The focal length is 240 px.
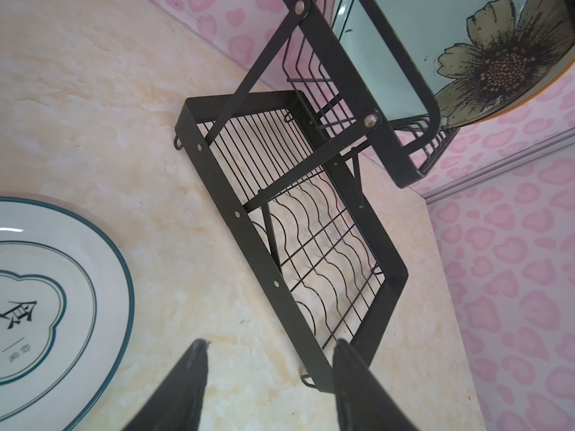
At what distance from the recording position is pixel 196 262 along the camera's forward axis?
305 mm

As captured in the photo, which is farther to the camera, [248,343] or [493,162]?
[493,162]

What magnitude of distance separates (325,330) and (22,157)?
1.455ft

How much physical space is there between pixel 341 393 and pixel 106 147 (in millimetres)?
343

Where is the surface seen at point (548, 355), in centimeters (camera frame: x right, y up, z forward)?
(60.8, -30.6, 61.7)

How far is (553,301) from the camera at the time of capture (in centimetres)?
64.0

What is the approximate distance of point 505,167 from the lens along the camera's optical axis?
0.770 m

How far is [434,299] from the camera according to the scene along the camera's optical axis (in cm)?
67.7

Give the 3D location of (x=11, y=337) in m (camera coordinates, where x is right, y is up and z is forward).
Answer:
(-0.230, -0.095, 0.182)

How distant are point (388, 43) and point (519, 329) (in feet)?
2.686

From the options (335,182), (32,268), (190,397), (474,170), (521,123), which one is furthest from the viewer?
(474,170)

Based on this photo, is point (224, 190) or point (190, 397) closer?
point (190, 397)

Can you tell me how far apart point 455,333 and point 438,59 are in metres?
0.686

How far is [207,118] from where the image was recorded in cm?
34.7

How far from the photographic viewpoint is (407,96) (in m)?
0.170

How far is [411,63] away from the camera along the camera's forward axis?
0.157 metres

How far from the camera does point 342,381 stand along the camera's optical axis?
0.083 metres
